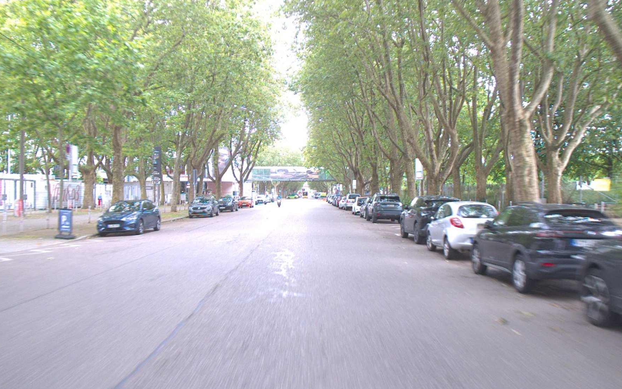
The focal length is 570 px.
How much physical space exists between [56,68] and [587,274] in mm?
20928

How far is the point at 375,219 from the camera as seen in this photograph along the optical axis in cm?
3332

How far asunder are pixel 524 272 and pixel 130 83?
64.3ft

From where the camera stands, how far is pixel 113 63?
2452 cm

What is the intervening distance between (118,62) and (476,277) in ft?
55.0

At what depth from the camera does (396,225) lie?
30.6m

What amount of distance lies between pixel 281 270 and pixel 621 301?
678 cm

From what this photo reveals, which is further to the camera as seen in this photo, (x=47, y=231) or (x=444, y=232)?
(x=47, y=231)

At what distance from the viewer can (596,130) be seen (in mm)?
39005

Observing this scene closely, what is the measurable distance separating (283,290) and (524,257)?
4.20 metres

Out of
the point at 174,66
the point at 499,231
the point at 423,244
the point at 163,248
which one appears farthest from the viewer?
the point at 174,66

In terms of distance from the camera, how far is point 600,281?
7302 millimetres

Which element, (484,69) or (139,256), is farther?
(484,69)

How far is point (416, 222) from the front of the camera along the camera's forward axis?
67.4 feet

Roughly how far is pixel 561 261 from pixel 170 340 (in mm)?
5859

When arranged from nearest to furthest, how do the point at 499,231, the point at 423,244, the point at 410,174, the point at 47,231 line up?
the point at 499,231, the point at 423,244, the point at 47,231, the point at 410,174

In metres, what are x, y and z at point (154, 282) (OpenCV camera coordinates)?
(-2.86, 1.53, 10.45)

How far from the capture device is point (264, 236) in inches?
852

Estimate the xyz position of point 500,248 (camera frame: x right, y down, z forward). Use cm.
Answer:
(369, 100, 1098)

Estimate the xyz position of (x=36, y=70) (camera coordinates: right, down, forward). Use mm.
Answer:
(-12021, -5176, 25139)

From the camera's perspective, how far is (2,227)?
2746 cm

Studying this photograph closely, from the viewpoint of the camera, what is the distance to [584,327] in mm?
7052

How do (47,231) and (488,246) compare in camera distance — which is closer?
(488,246)
